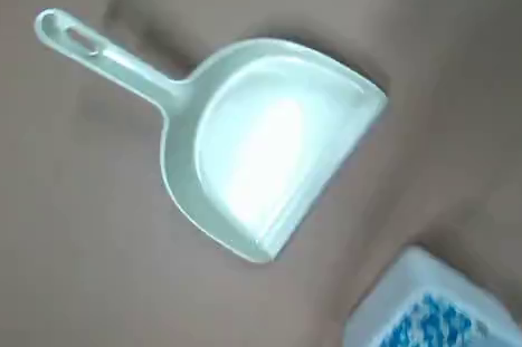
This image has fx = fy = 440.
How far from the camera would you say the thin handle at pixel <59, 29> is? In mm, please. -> 378
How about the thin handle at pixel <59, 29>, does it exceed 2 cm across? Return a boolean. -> true
